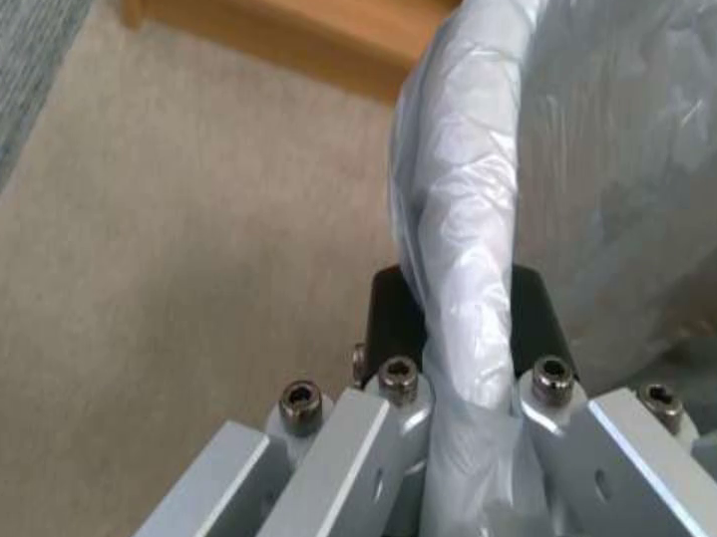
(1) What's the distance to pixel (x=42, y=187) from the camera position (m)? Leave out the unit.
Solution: 0.395
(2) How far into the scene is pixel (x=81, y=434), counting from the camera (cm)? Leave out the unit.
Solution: 33.4
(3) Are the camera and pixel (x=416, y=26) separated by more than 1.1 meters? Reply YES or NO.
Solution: NO
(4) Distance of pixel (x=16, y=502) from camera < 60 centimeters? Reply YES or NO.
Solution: YES
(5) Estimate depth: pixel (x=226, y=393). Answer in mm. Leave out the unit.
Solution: 366
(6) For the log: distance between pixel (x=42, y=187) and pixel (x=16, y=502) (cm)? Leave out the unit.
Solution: 17.7
